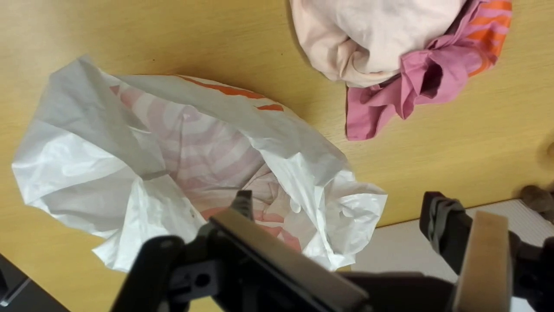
> The point at [17, 287] from the point at [394, 90], distance in centimeters?
102.0 centimeters
> Give an estimate of the distance between the point at [491, 62] and the point at [498, 172]. In centimeters, please.
25.6 centimeters
> checking depth order, the point at [498, 172] or the point at [17, 287] nearer the camera?
the point at [498, 172]
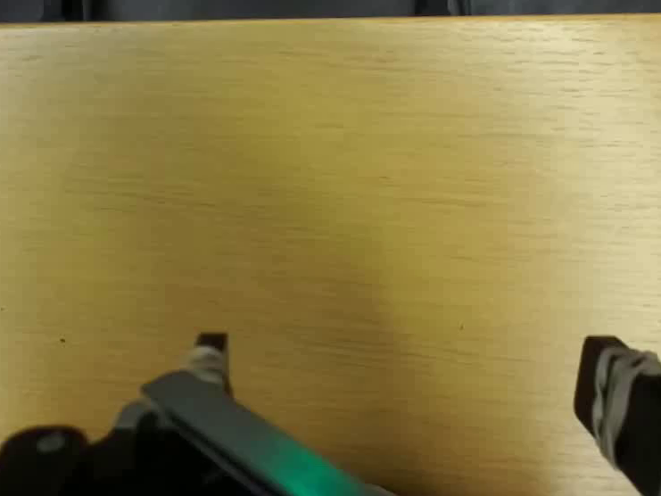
> The point at [12, 118] from the point at [375, 345], distance in centimeters?
20.2 centimeters
> Give an estimate of the distance between the point at [501, 410] and the point at [55, 365]. In centimeters, please.
21.5 centimeters
